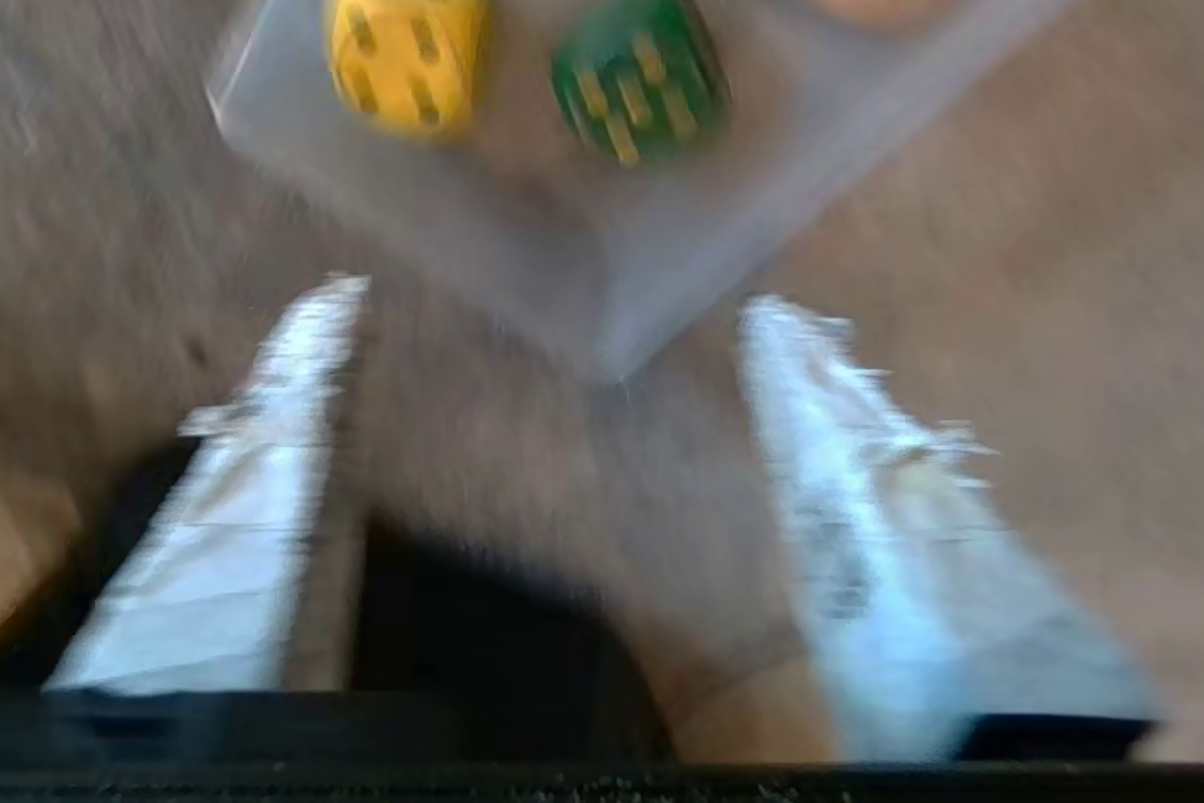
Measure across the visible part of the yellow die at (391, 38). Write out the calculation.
Actual size ≈ 5.8 cm
Edge pixels: (327, 38), (488, 38)
Apparent size = 488 - 327 = 161 px
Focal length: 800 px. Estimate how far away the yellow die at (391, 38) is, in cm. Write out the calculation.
Depth = focal length * actual size / apparent size = 800 * 5.8 / 161 = 28.8 cm
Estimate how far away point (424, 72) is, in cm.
28.7
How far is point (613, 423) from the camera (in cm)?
44.9
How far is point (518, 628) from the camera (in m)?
0.547
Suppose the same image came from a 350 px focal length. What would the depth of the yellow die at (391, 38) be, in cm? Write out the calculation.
Depth = focal length * actual size / apparent size = 350 * 5.8 / 161 = 12.6 cm
